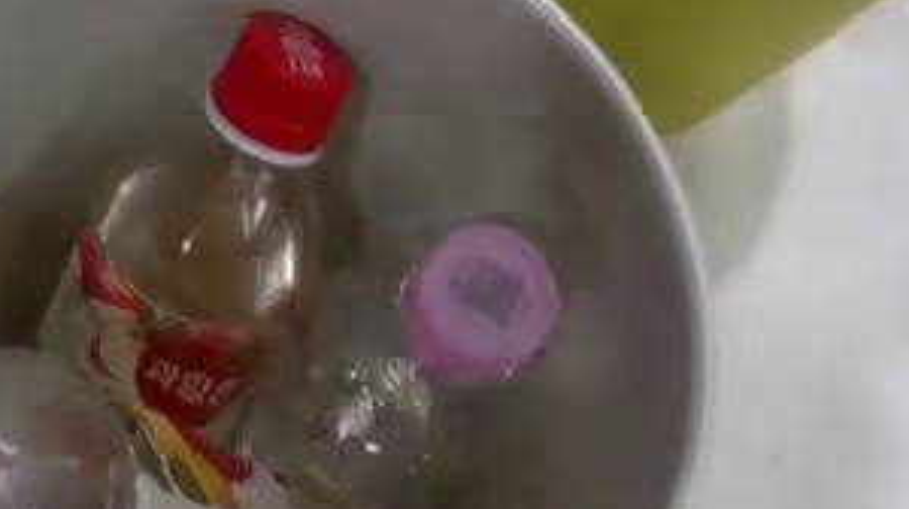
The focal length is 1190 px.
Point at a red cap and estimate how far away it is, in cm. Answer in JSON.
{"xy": [280, 86], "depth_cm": 30.5}
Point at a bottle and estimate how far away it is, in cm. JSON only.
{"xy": [180, 289], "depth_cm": 32.7}
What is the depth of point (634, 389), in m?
0.319
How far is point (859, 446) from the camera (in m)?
0.519
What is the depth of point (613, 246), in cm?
31.8
